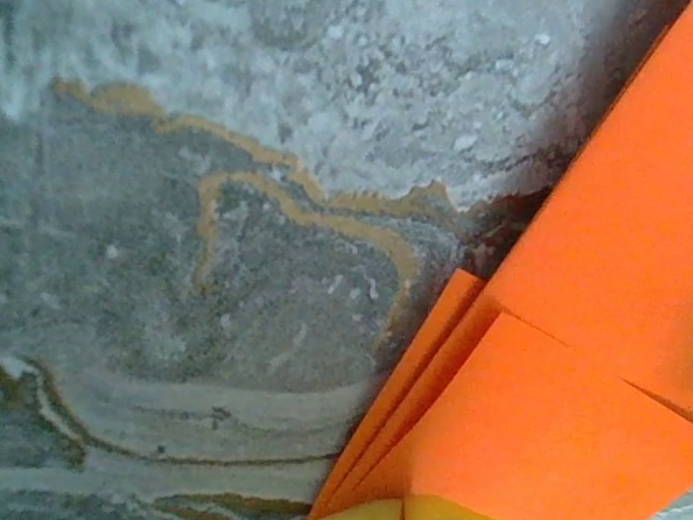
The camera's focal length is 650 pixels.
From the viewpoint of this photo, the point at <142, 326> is 63 mm away.
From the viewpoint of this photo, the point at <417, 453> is 86 mm away.
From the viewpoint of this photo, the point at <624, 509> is 120 mm away.
